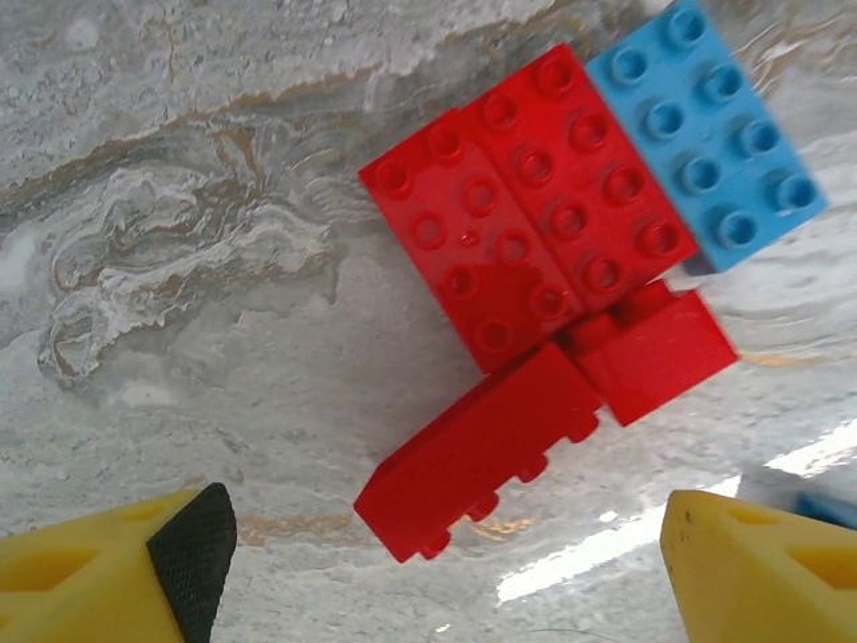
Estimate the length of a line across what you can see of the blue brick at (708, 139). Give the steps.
Real size ≈ 6.2 cm
Opposite edges: (640, 29), (773, 242)
Apparent size = √((773 - 640)² + (242 - 29)²) = 251 px
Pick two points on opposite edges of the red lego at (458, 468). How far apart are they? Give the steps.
Real size ≈ 6.3 cm
Opposite edges: (375, 534), (579, 374)
Apparent size = √((579 - 375)² + (534 - 374)²) = 259 px
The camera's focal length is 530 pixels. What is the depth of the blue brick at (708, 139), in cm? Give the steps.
Distance = focal length × real size / apparent size = 530 × 6.2 / 251 = 13.1 cm
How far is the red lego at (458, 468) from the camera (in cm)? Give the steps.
Distance = focal length × real size / apparent size = 530 × 6.3 / 259 = 12.9 cm
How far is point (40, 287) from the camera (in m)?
0.168
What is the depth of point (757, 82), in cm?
14.7
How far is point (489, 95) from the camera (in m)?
0.133
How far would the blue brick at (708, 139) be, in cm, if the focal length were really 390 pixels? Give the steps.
Distance = focal length × real size / apparent size = 390 × 6.2 / 251 = 9.6 cm
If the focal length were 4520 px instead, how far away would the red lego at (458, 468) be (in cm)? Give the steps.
Distance = focal length × real size / apparent size = 4520 × 6.3 / 259 = 109.9 cm
